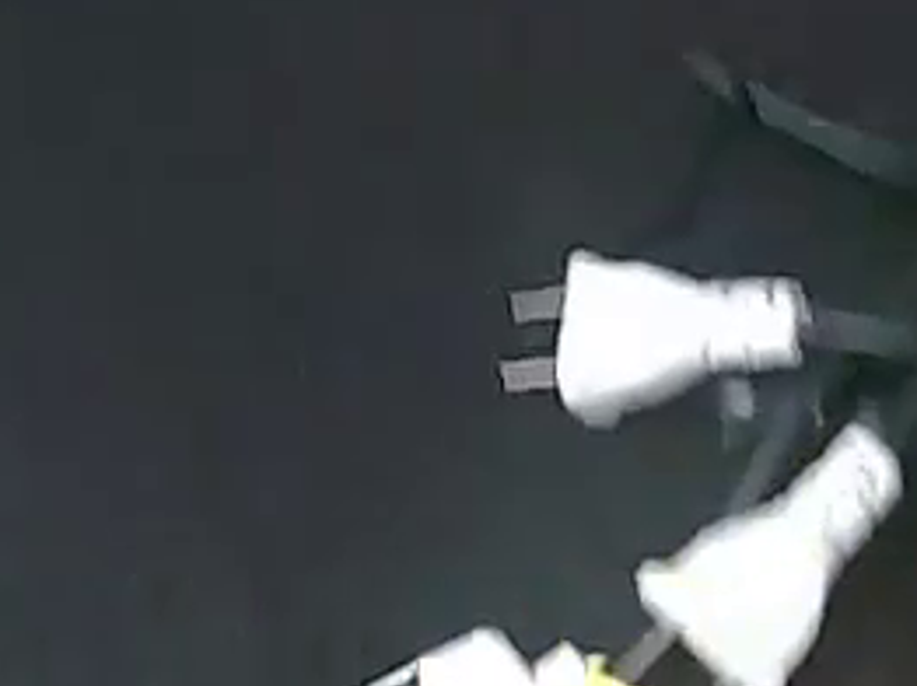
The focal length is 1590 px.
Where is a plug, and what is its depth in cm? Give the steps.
Position in the image: (649, 330)
Endpoints: (645, 404), (664, 269)
Size in the image = sqrt((664 - 645)^2 + (404 - 269)^2) = 136 px
True size: about 2.1 cm
Depth = focal length * true size / size in the image = 1590 * 2.1 / 136 = 24.6 cm
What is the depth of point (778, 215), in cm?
24.8
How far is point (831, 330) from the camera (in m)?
0.236
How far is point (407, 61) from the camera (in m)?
0.292
